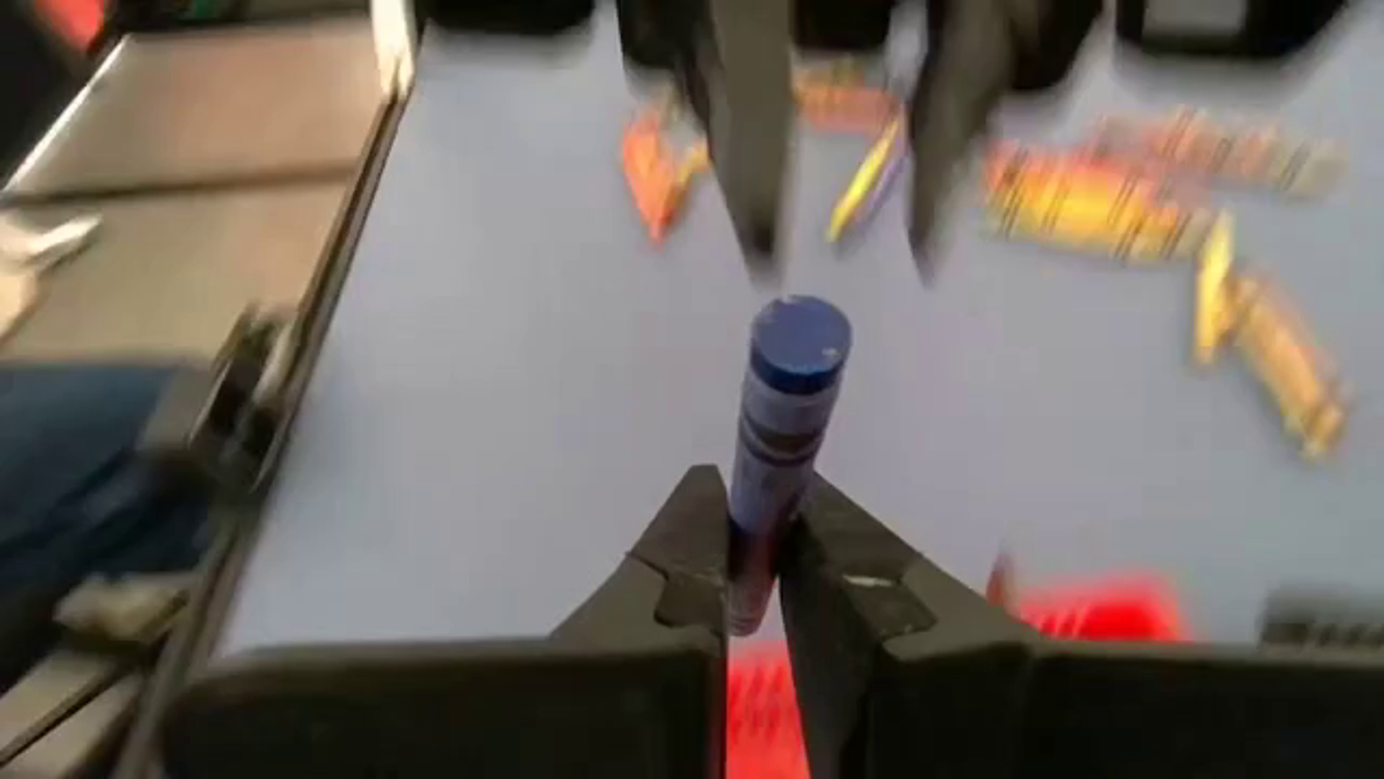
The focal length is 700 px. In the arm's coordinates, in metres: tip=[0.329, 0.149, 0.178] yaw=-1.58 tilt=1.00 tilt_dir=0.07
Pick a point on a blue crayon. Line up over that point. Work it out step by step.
Blue crayon: at (773, 442)
Where the gripper would land: (776, 727)
Error right in the picture ≈ 0.003 m
Error up in the picture ≈ -0.012 m (measured parallel to the ground, though from here the point appears above the landing spot)
Picture right, in the arm's axes = (cos(yaw), sin(yaw)) = (cos(-1.58), sin(-1.58)) = (-0.009, -1.000)
Picture up, in the arm's axes = (-sin(yaw), cos(yaw)) = (1.000, -0.009)
Move = error right × picture right + error up × picture up = 0.003 × (-0.009, -1.000) + (-0.012) × (1.000, -0.009) = (-0.012, -0.003) m
Target = tip + move = (0.329, 0.149) + (-0.012, -0.003) = (0.317, 0.146) m
Distance to move = √((-0.012)² + (-0.003)²) = 0.012 m
Lined up already (within 0.02 m)? 0.012 < 0.02, so yes
